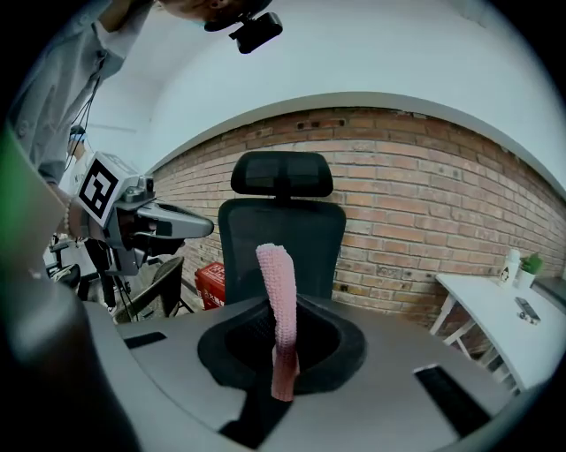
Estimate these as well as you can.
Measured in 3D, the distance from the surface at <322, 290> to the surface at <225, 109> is 1055 mm.
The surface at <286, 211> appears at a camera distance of 566 mm.
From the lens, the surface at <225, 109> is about 567 mm away.
